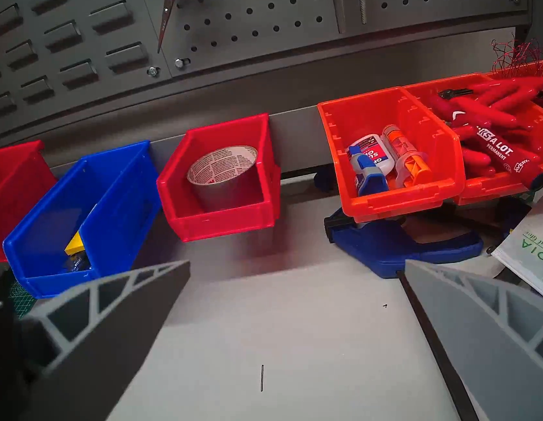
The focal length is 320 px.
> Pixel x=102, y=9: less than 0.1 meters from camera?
No.
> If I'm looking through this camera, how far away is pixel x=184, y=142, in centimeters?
37.1 centimeters.
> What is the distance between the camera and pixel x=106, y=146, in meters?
0.551 meters.
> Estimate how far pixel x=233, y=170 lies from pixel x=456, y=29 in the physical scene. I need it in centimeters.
32.1 centimeters.
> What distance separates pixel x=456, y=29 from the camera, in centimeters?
32.8 centimeters.
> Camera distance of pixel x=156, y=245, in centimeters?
49.7 centimeters.
